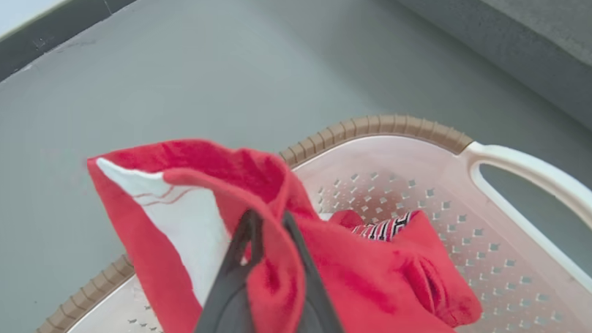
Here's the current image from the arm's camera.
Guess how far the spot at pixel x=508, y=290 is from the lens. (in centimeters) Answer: 23 cm
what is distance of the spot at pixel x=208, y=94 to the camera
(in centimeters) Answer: 48 cm
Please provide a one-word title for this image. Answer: Laundry
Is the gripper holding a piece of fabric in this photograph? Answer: Yes, the gripper is holding a piece of fabric.
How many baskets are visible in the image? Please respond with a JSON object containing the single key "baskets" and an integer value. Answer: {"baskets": 1}
